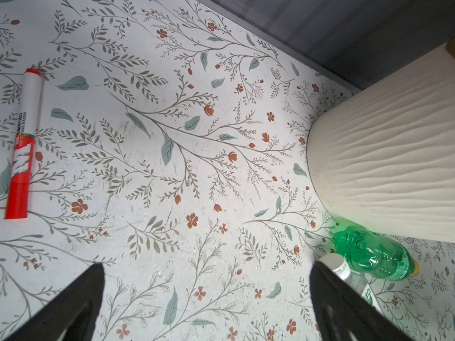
left/right distance from the fingertips to the green bottle at (x=375, y=255)
Reply in plain English.
=> About 246 millimetres to the right.
In this wrist-cam shot, is the red-and-white marker at (x=31, y=76) on the left or the right side of the fingers? Reply in plain English.
=> Left.
Seen from my wrist camera, is the red-and-white marker at (x=31, y=76) above or below my line, and how far? Reply in plain English.
=> About 60 millimetres up.
